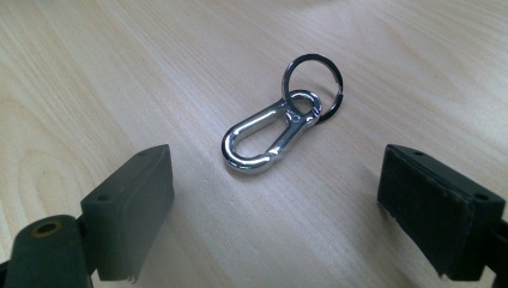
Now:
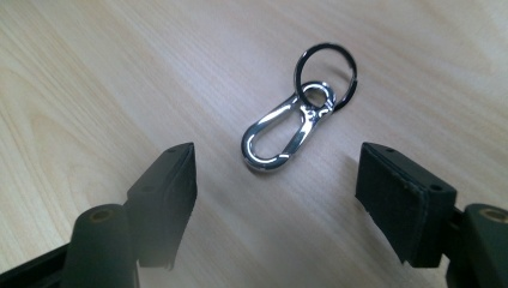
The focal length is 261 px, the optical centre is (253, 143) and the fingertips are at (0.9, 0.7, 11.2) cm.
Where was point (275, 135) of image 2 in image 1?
[258, 138]
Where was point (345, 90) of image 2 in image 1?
[332, 102]
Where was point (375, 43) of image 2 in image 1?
[359, 68]
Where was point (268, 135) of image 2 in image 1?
[251, 137]
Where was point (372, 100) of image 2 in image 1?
[356, 115]
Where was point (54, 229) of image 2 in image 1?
out of view
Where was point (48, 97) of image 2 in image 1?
[25, 84]
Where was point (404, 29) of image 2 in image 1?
[384, 60]
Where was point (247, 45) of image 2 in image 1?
[238, 58]
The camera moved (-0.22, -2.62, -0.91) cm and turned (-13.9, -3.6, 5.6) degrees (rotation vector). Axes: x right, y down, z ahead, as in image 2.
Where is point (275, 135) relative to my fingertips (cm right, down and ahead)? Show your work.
Same point in image 1: (258, 138)
Lens distortion: small
Corrected for the turn = (258, 138) rotated by (13.9, 3.6, -5.6) degrees = (271, 72)
Disparity in y = 72 - 135 = -63 px
Pixels from centre = 72 - 143 = -71 px
Depth = (focal length * move down - pixels from centre * move ahead) / disparity = (261 * (-2.62) - (-71) * (-0.91)) / (-63) = (-683.82 - 64.61) / (-63) = -748.43 / (-63) = 11.9 cm
Right of the camera = (x - centre x) * depth / focal length = (275 - 253) * 11.9 / 261 = 1.0 cm
Down from the camera = (y - centre y) * depth / focal length = (135 - 143) * 11.9 / 261 = -0.4 cm
Offset = (right, down, depth) - fingertips = (1.0, -0.4, 11.9) - (0.9, 0.7, 11.2) = (0.1, -1.1, 0.7) cm
Would closing now pinch that exact spot? maybe
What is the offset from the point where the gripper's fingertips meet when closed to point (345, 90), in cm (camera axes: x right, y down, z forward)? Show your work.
Same point in image 1: (332, 102)
Lens distortion: small
Corrected for the turn = (332, 102) rotated by (13.9, 3.6, -5.6) degrees = (349, 22)
Disparity in y = 22 - 90 = -68 px
Pixels from centre = 22 - 143 = -121 px
Depth = (focal length * move down - pixels from centre * move ahead) / disparity = (261 * (-2.62) - (-121) * (-0.91)) / (-68) = (-683.82 - 110.11) / (-68) = -793.93 / (-68) = 11.7 cm
Right of the camera = (x - centre x) * depth / focal length = (345 - 253) * 11.7 / 261 = 4.1 cm
Down from the camera = (y - centre y) * depth / focal length = (90 - 143) * 11.7 / 261 = -2.4 cm
Offset = (right, down, depth) - fingertips = (4.1, -2.4, 11.7) - (0.9, 0.7, 11.2) = (3.2, -3.1, 0.5) cm
Would closing now pinch that exact spot? no
